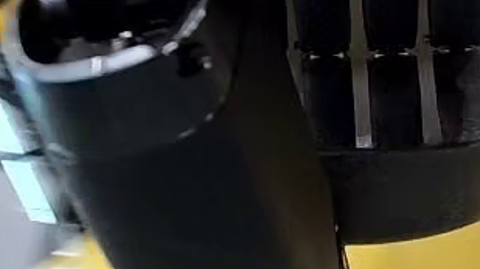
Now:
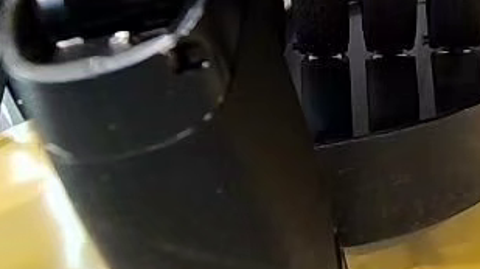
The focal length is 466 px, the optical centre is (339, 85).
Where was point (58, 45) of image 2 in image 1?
on the gripper
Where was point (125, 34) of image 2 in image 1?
on the gripper
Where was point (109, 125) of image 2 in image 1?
on the gripper
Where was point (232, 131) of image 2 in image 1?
on the gripper
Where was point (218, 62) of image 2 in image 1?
on the gripper
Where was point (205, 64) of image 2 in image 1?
on the gripper
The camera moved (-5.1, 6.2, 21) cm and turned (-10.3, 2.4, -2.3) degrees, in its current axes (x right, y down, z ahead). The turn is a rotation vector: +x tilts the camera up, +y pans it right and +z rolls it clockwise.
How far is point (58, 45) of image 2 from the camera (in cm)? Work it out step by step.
In image 1: it moves with the camera, so can't triangulate
Depth by eye ≈ 5.5 cm
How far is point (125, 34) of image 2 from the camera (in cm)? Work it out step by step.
In image 1: it moves with the camera, so can't triangulate
Depth by eye ≈ 5.4 cm
